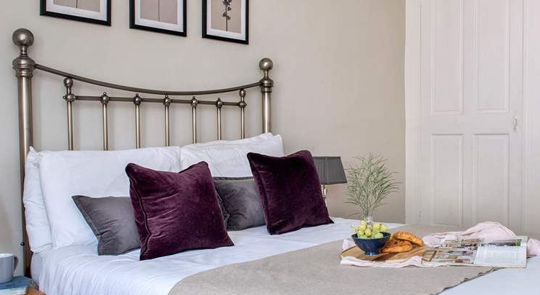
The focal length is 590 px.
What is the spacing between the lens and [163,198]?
95.1 inches

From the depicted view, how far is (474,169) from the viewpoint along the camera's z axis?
456cm

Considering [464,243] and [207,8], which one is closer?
[464,243]

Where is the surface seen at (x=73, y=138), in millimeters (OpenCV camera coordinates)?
(-942, -46, 2912)

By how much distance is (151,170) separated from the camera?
2470 mm

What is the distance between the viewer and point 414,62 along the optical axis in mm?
4905

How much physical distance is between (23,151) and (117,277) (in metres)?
0.92

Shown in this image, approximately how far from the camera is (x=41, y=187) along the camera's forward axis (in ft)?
8.57

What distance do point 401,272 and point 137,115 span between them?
175cm

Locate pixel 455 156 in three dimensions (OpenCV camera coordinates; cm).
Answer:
(149, 8, 467)

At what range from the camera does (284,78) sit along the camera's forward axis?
156 inches

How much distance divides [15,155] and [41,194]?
269 mm

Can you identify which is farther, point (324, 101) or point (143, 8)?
point (324, 101)

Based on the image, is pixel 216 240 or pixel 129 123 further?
pixel 129 123

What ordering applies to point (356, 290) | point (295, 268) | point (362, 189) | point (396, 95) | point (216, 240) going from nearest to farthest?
point (356, 290) < point (295, 268) < point (216, 240) < point (362, 189) < point (396, 95)

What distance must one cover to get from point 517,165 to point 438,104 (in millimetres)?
828

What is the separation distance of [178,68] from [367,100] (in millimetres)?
1777

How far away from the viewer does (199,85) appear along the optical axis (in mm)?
3455

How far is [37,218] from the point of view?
2590mm

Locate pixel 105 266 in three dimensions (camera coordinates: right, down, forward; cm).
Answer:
(-60, 43, 221)

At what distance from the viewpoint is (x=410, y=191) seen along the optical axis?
16.2ft

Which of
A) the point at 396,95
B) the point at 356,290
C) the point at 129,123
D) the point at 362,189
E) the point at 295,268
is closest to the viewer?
the point at 356,290

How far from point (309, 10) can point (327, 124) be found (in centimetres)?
81
